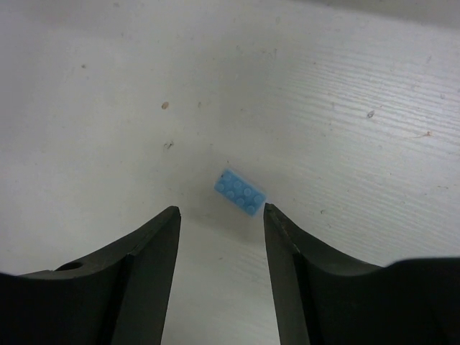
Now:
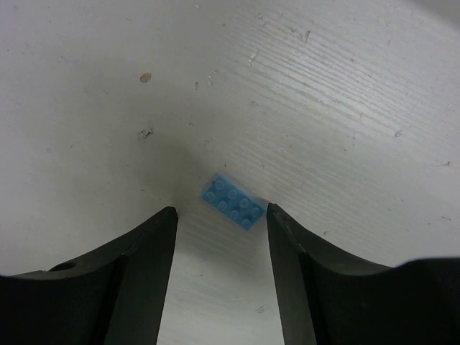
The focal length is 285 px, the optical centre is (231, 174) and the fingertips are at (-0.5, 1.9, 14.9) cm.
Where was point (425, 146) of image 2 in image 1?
[399, 122]
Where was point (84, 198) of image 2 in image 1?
[128, 199]
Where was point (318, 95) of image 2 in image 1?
[292, 95]
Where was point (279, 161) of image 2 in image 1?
[271, 152]
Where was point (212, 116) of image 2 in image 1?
[213, 124]
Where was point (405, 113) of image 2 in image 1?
[372, 96]
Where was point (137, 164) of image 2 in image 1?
[164, 169]
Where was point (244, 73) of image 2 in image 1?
[232, 90]
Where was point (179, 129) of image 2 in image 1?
[191, 138]
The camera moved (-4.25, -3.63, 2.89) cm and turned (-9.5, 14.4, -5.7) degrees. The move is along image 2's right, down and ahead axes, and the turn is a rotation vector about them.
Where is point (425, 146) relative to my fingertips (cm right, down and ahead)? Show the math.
Match in image 1: (399, 122)
Lens distortion: small
Corrected for the turn = (399, 122) rotated by (9.5, -14.4, 5.7) degrees = (324, 92)
Parallax in x = 324 - 425 = -101 px
Pixels from centre = 324 - 231 = 93 px
Depth = (focal length · move right - pixels from centre · move ahead) / parallax = (285 · (-4.25) - 93 · 2.89) / (-101) = (-1211.25 - 268.77) / (-101) = -1480.02 / (-101) = 14.7 cm
Right of the camera = (x - centre x) · depth / focal length = (425 - 231) · 14.7 / 285 = 10.0 cm
Down from the camera = (y - centre y) · depth / focal length = (146 - 174) · 14.7 / 285 = -1.4 cm
Offset = (right, down, depth) - fingertips = (10.0, -1.4, 14.7) - (-0.5, 1.9, 14.9) = (10.5, -3.3, -0.2) cm
Between the fingers? no
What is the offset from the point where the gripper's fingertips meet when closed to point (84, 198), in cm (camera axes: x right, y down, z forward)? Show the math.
Match in image 1: (128, 199)
Lens distortion: small
Corrected for the turn = (128, 199) rotated by (9.5, -14.4, 5.7) degrees = (37, 136)
Parallax in y = 136 - 198 = -62 px
Pixels from centre = 136 - 174 = -38 px
Depth = (focal length · move down - pixels from centre · move ahead) / parallax = (285 · (-3.63) - (-38) · 2.89) / (-62) = (-1034.55 - (-109.82)) / (-62) = -924.73 / (-62) = 14.9 cm
Right of the camera = (x - centre x) · depth / focal length = (84 - 231) · 14.9 / 285 = -7.7 cm
Down from the camera = (y - centre y) · depth / focal length = (198 - 174) · 14.9 / 285 = 1.3 cm
Offset = (right, down, depth) - fingertips = (-7.7, 1.3, 14.9) - (-0.5, 1.9, 14.9) = (-7.2, -0.6, 0.0) cm
Between the fingers? no
